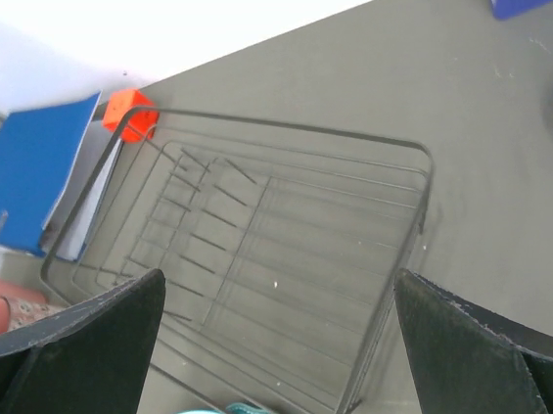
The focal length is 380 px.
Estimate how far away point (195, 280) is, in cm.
49.8
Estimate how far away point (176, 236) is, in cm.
54.2
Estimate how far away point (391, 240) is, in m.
0.402
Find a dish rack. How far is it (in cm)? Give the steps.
Location: (279, 227)
Endpoints: (178, 384), (293, 125)
Size in pixels = sqrt((293 - 178)^2 + (384 - 125)^2) = 283 px
Actual size ≈ 35.7 cm
Depth = focal length * actual size / size in pixels = 380 * 35.7 / 283 = 47.9 cm
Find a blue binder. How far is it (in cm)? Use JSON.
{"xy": [24, 168], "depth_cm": 65.9}
